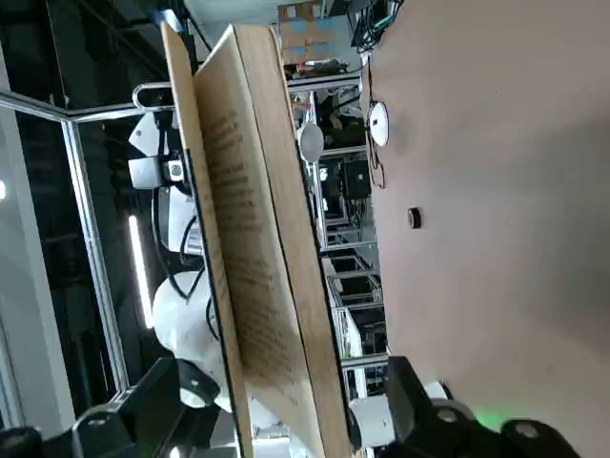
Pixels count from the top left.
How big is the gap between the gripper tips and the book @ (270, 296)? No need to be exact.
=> 36 mm
